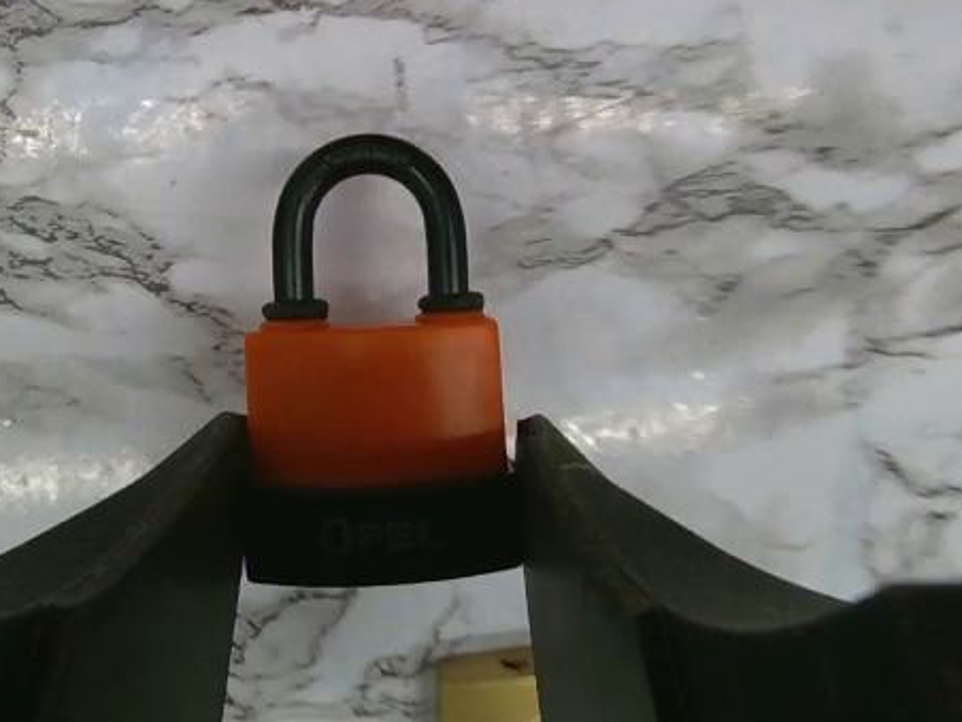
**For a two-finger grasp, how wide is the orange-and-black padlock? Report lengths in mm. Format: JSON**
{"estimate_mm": 40}

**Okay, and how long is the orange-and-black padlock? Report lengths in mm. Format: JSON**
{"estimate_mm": 71}

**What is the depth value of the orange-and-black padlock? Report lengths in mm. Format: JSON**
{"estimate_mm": 128}

